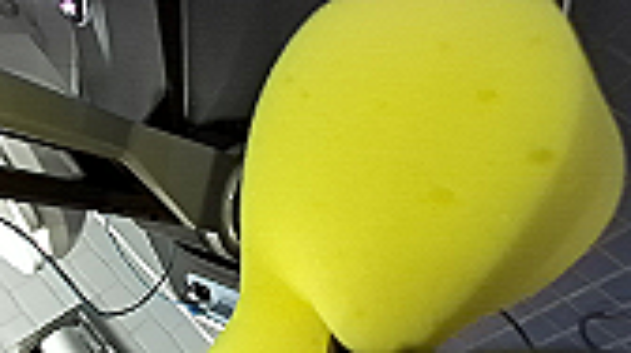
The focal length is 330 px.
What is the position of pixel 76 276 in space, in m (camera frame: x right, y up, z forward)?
(-0.710, -0.299, 1.007)

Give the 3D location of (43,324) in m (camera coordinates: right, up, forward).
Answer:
(-0.717, -0.396, 0.885)

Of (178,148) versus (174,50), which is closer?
(178,148)

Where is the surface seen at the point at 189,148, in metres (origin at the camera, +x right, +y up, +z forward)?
(-0.098, 0.026, 0.275)

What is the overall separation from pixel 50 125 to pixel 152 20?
27.6cm

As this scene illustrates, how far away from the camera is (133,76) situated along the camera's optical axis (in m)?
0.49

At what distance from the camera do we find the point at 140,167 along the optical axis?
254 mm

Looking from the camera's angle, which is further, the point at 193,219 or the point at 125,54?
the point at 125,54

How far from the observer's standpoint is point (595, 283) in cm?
47.9

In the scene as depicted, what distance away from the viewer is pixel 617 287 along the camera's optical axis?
0.47m

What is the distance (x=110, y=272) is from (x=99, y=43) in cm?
81.9

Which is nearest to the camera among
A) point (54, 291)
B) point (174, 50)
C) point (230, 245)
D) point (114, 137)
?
point (114, 137)

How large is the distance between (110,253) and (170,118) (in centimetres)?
86.1

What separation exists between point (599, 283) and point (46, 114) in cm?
68.2

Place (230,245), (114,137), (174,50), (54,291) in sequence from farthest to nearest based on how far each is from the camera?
1. (54,291)
2. (174,50)
3. (230,245)
4. (114,137)

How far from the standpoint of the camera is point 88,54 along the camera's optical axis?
20.89 inches

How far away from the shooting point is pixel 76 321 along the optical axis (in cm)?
92.2

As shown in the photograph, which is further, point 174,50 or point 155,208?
point 174,50

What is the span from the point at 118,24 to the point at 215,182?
34.1cm

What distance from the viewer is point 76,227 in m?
0.64

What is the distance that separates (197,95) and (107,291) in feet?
2.85

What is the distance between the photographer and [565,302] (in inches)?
20.26

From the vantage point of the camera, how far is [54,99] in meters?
0.21
